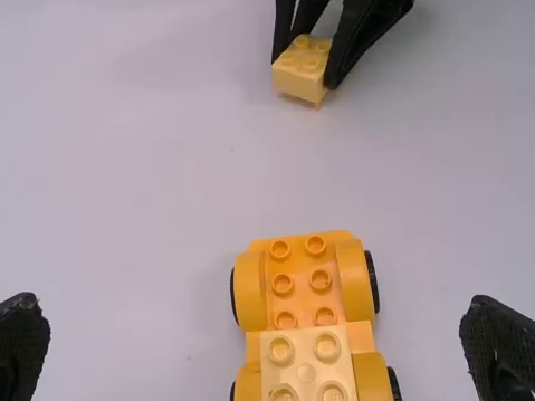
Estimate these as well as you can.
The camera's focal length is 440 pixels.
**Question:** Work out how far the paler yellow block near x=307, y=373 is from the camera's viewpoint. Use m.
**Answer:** 0.147

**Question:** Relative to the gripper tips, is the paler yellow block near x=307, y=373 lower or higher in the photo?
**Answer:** lower

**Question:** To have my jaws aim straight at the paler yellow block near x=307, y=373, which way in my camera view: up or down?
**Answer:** down

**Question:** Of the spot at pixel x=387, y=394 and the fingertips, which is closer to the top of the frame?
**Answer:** the fingertips

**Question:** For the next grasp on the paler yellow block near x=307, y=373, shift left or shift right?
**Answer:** right

